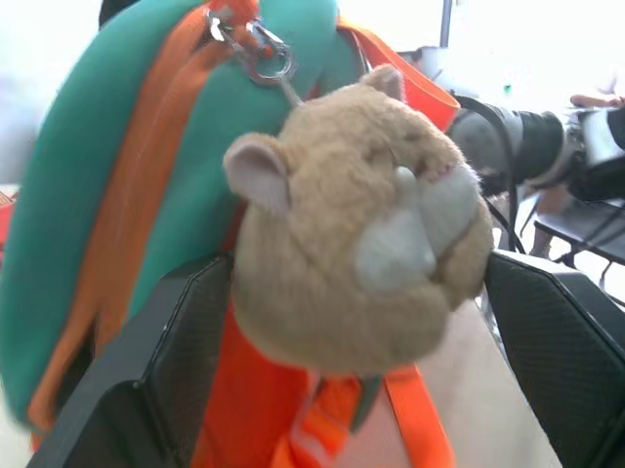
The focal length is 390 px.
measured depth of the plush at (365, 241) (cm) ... 8.5
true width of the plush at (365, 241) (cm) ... 6.9
